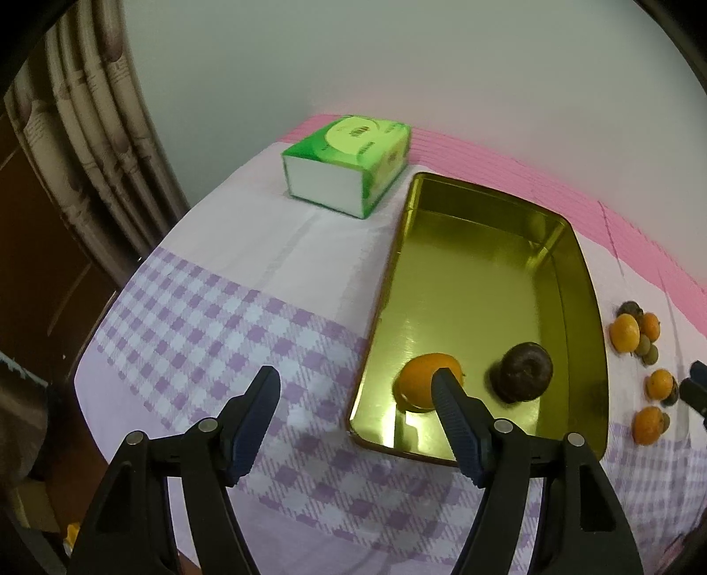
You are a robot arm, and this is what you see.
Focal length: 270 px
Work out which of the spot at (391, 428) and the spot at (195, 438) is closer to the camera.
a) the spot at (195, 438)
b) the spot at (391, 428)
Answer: a)
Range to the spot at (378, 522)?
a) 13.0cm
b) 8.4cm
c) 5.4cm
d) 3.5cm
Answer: a)
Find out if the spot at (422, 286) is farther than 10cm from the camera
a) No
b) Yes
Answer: b)
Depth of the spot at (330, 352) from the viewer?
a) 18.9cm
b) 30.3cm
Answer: a)
